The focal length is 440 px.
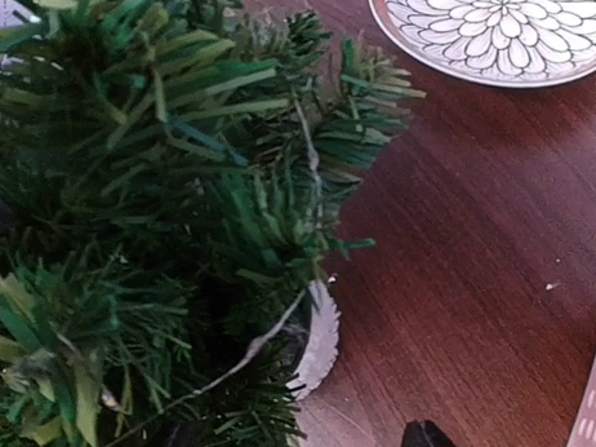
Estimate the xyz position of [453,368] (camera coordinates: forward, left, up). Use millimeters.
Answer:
(225, -86, -81)

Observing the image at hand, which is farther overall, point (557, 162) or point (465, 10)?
point (465, 10)

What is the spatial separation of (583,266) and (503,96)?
12.8cm

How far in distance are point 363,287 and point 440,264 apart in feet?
0.159

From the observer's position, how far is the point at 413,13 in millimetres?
306

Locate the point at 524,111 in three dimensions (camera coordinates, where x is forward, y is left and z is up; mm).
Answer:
(262, -153, 74)

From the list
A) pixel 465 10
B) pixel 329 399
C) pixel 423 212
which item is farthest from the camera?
pixel 465 10

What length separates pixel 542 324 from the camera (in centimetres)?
21.5

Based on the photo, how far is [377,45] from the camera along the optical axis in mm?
324

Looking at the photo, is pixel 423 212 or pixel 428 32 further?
pixel 428 32

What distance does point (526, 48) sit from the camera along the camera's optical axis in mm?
267

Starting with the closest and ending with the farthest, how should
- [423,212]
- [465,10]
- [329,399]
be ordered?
[329,399] → [423,212] → [465,10]

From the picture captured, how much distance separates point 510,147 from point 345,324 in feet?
0.505

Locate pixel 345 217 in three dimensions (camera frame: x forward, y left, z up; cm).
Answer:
(28.1, -3.0, 0.4)

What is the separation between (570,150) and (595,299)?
9.6 cm

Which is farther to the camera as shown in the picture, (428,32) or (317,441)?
(428,32)

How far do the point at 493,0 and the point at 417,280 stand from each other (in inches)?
8.97

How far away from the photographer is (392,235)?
26.5cm

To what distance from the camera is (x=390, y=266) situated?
25.9 centimetres

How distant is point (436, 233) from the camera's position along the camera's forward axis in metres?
0.256

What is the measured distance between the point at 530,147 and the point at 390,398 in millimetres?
178

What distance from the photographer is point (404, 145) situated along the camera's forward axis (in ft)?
0.934

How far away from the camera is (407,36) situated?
0.289 metres
